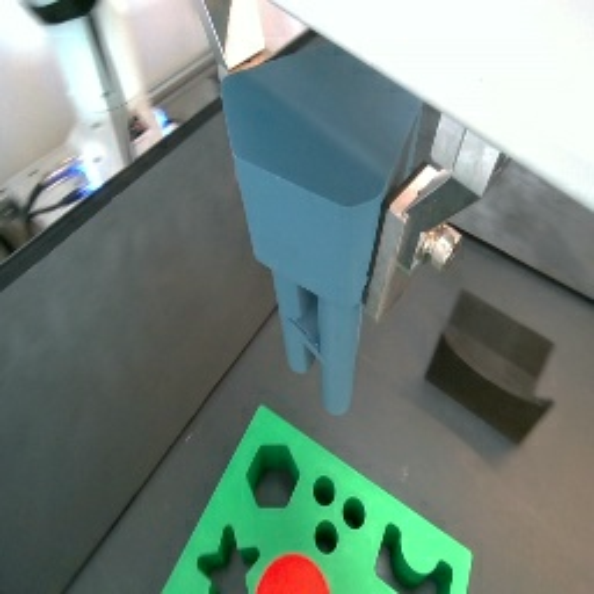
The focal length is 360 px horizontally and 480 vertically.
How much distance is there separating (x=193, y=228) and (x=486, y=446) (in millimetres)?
404

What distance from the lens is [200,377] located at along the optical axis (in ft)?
1.486

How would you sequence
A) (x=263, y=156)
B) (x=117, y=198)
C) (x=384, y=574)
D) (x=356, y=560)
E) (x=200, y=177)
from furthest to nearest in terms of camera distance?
1. (x=200, y=177)
2. (x=117, y=198)
3. (x=384, y=574)
4. (x=356, y=560)
5. (x=263, y=156)

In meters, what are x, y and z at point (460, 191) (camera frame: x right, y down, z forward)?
(0.047, -0.022, 0.099)

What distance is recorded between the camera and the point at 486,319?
1.574ft

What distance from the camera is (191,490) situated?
40.7cm

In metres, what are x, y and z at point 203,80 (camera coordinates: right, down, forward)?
(-0.214, -0.405, 0.888)

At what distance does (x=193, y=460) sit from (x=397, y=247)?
0.371 metres

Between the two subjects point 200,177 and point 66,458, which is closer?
point 66,458

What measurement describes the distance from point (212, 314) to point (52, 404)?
0.186 metres

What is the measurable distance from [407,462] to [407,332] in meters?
0.141

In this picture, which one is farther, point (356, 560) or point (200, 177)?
point (200, 177)

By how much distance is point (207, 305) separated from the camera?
1.516ft

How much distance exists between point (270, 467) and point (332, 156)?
0.341 metres

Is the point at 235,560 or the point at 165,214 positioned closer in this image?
the point at 235,560

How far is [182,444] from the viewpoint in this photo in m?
0.434

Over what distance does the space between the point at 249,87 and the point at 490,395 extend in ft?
1.302

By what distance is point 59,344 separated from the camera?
0.365m

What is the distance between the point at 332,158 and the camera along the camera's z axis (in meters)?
0.119

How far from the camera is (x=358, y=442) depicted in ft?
1.407

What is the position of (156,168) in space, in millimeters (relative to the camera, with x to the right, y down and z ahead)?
(-160, -118, 434)

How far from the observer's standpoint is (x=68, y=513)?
364 mm

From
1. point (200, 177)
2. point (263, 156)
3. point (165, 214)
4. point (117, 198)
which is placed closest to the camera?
point (263, 156)
